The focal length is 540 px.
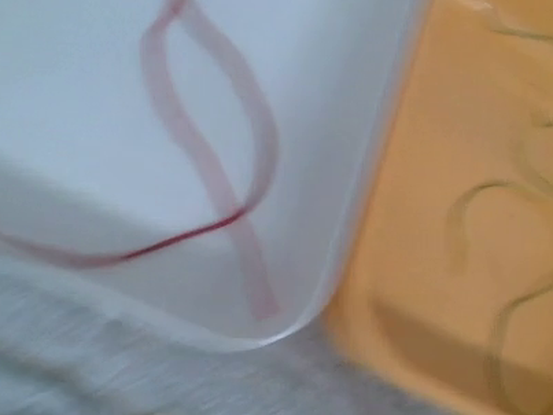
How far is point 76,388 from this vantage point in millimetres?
266

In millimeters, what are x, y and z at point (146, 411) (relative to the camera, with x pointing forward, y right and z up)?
(275, -69, -108)

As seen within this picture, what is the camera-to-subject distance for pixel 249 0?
37.5 cm

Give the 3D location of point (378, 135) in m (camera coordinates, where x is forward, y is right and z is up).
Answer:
(0.293, 0.054, 0.038)

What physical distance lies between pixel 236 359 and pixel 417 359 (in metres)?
0.121

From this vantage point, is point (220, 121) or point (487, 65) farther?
point (487, 65)

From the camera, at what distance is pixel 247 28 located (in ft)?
1.207

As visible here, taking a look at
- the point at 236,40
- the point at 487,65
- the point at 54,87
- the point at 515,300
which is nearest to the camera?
the point at 54,87

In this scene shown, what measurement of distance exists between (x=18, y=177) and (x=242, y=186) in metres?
0.126

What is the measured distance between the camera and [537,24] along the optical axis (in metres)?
0.458

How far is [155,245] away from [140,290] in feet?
0.091

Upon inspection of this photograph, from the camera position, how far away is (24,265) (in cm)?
27.3

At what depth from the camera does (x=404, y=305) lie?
0.350m

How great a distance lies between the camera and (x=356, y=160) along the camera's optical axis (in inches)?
11.56

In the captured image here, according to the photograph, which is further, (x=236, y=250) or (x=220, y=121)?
(x=220, y=121)

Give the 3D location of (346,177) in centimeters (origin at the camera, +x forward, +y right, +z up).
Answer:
(29.3, 3.7, 1.5)

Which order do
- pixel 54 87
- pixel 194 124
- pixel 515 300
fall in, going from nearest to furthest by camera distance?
pixel 54 87 → pixel 194 124 → pixel 515 300

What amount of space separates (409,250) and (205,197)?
143mm

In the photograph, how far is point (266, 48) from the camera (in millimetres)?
369

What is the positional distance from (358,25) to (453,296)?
20.1cm

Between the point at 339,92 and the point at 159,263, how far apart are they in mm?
166

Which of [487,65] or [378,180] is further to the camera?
[487,65]

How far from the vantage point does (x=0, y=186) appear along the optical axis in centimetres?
27.9
